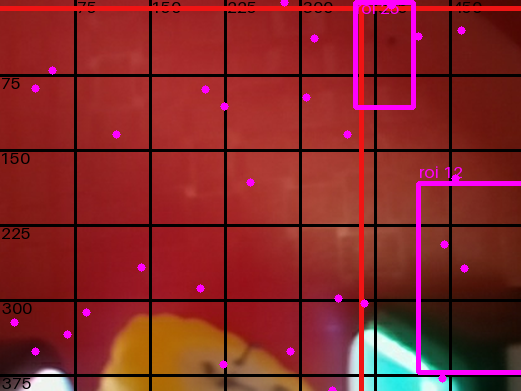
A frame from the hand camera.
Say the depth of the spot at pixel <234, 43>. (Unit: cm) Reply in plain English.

Roughly 7.3cm from the viewpoint.

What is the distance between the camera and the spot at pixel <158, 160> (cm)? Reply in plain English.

Close to 7.0cm.

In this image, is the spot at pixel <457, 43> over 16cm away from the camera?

No

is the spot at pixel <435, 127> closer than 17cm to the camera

Yes

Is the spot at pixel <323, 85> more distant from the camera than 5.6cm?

Yes

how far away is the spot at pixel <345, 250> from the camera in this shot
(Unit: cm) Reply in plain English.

Roughly 6.9cm from the viewpoint.

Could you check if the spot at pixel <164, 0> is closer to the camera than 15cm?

Yes

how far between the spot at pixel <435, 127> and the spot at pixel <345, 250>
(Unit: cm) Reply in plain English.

Close to 2.5cm.

